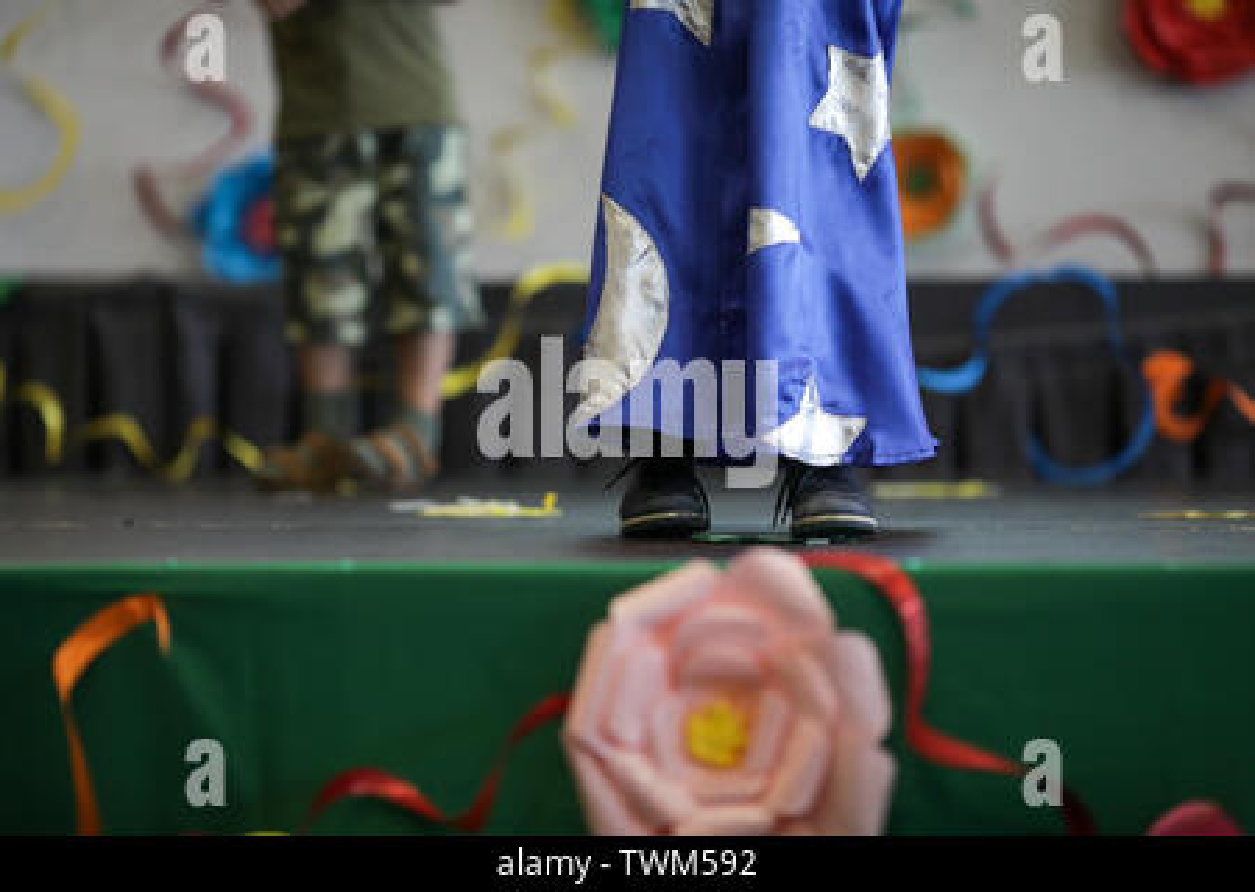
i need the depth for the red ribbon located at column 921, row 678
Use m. 1.459 m
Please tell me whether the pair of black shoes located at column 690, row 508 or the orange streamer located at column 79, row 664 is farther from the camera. The pair of black shoes
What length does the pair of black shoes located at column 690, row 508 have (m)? 0.214 m
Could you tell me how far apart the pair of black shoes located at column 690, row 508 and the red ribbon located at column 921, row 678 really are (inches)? 16.8 in
